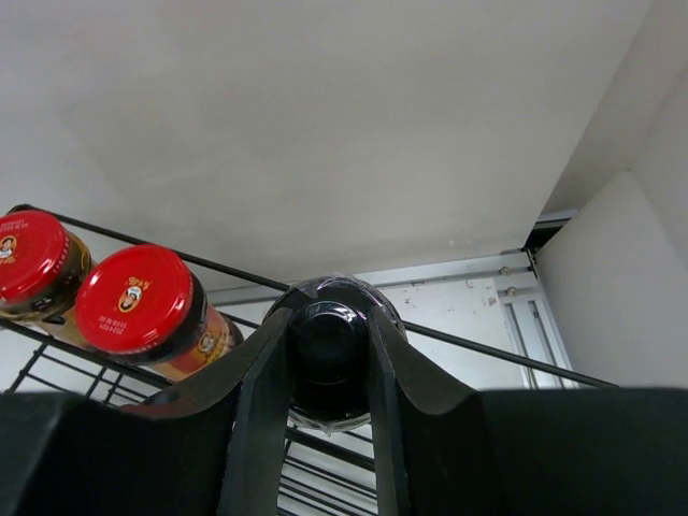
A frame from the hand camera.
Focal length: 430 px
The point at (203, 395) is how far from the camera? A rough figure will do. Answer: Roughly 7 centimeters.
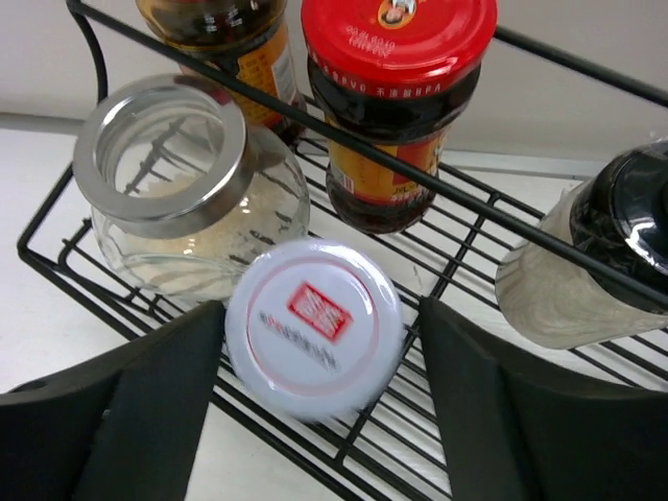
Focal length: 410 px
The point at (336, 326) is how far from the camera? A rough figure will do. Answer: Roughly 14 centimeters.
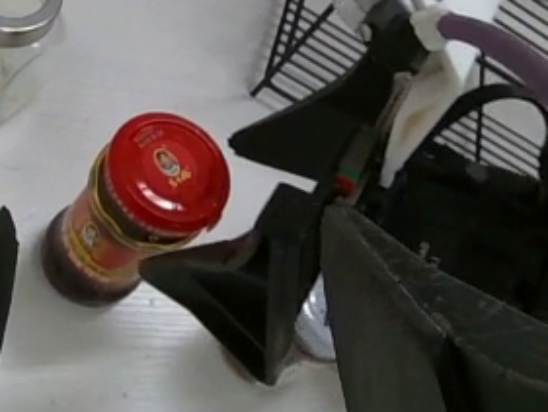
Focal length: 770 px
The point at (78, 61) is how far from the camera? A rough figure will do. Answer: Roughly 54 centimeters.
